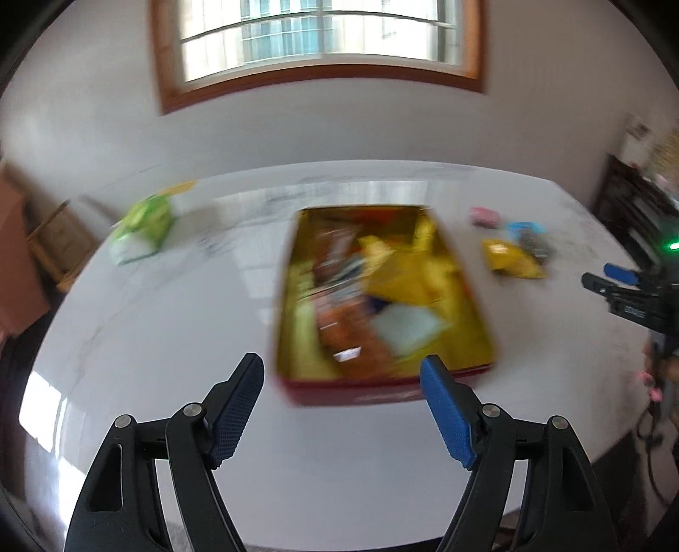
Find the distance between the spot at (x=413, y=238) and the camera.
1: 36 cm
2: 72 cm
1
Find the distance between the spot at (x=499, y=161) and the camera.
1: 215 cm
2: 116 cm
2
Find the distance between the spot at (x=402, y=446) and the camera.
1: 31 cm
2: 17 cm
2
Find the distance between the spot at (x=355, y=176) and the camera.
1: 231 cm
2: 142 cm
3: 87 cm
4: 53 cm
4
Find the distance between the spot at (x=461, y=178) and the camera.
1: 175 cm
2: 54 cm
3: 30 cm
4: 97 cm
2
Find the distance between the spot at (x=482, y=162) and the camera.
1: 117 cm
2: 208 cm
1
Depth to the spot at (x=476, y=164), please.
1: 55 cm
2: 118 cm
2
